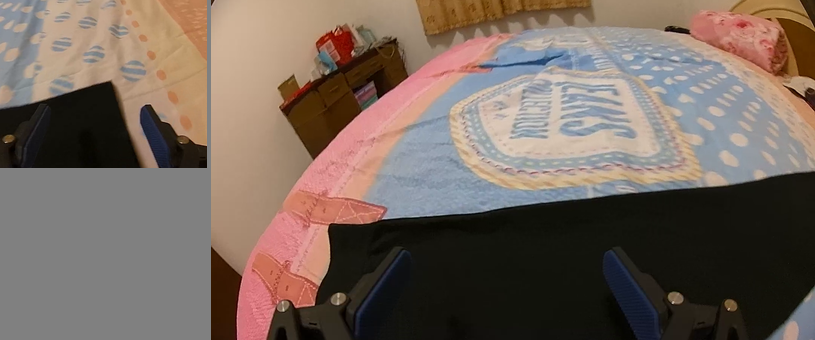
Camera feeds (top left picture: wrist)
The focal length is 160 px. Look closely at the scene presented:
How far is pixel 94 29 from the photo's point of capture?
0.233 metres

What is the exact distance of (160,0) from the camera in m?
0.250

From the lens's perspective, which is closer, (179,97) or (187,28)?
(179,97)

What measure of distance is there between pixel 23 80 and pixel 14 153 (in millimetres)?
157

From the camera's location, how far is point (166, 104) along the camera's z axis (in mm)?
157

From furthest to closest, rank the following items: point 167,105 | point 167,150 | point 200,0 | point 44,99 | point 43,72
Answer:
point 200,0, point 43,72, point 44,99, point 167,105, point 167,150

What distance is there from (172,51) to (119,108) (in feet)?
0.337

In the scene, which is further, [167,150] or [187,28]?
[187,28]

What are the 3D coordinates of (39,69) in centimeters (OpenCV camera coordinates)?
(-8.8, -1.9, 20.7)

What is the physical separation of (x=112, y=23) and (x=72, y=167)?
0.662ft

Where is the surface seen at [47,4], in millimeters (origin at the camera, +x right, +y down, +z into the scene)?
(-121, -172, 302)

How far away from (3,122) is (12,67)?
0.297 ft

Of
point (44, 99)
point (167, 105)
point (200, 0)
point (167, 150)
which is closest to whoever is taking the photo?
point (167, 150)

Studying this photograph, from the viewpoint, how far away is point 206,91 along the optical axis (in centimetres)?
15.3

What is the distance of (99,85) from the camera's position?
179 mm

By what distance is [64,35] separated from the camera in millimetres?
236

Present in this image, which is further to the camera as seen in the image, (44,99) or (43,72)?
(43,72)

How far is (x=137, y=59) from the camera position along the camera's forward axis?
0.194 m

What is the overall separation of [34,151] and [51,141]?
0.077 m

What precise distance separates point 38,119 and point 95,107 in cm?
7.8

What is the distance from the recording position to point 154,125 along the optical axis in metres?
0.091

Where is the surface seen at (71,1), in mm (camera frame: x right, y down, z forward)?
(-64, -168, 290)

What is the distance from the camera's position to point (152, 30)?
21.5 centimetres
